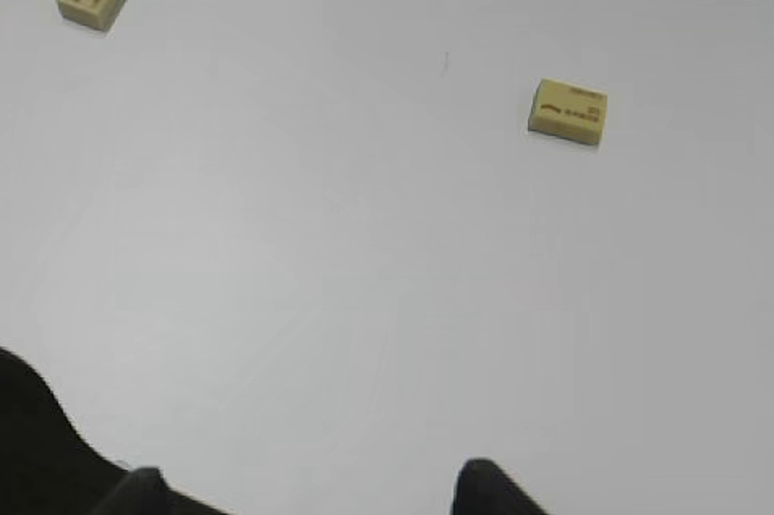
Q1. Teleop here, how wide is the eraser located at (569,112) so I can set the jaws? Tell me briefly.
A1. 3.2 centimeters

Q2. the depth at the eraser located at (569,112)? Tell me briefly.
A2. Depth: 36.0 centimeters.

